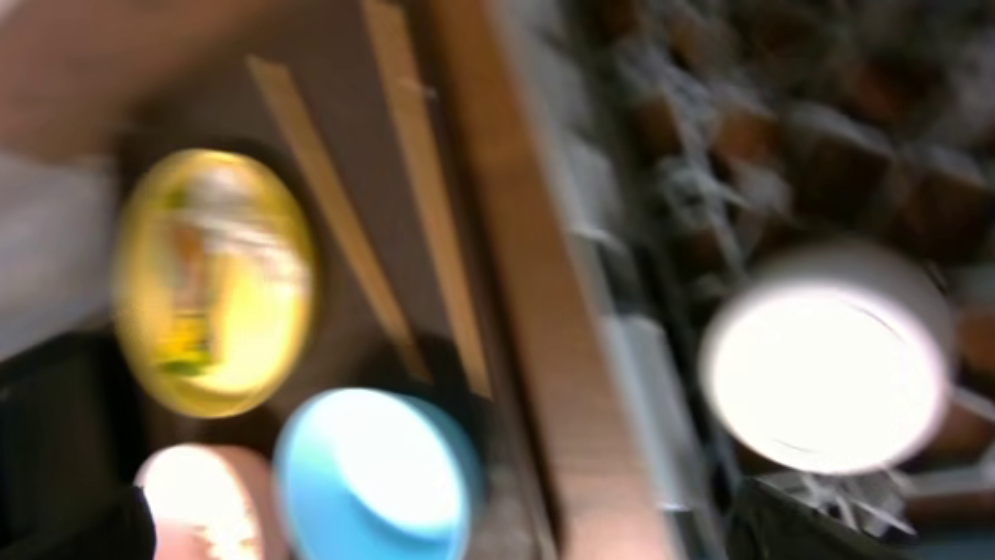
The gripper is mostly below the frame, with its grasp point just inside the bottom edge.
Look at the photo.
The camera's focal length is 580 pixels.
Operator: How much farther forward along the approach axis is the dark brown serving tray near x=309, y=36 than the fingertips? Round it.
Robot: 33 cm
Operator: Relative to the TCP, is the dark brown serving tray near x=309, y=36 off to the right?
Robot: No
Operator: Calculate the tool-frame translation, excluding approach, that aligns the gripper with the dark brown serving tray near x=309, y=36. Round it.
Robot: Left by 8 cm, up by 8 cm
